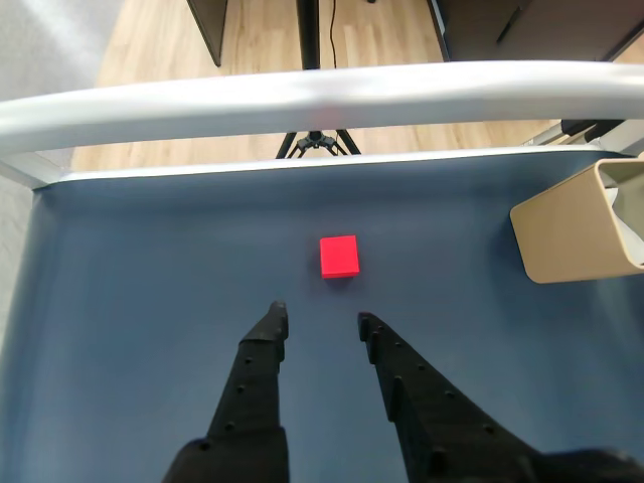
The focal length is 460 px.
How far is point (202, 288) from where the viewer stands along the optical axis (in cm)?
30.3

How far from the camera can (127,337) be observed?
0.955ft

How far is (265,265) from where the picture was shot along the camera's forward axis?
1.007 feet

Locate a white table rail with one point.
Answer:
(303, 96)

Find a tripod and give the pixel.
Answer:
(314, 141)

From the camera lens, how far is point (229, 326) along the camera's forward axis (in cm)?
29.4

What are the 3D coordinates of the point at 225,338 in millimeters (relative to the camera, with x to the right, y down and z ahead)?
(-57, 72, 291)

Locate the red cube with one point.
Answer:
[339, 257]

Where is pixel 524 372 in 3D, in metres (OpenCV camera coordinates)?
(0.144, 0.098, 0.272)

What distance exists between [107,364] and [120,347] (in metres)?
0.016

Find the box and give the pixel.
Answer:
(569, 231)

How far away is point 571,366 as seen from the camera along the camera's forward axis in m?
0.271

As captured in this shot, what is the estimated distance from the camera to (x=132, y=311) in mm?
298

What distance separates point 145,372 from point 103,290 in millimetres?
68

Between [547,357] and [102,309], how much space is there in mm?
316

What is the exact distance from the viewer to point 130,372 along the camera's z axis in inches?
11.11

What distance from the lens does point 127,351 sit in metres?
0.287

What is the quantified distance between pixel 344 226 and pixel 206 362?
13.1 cm
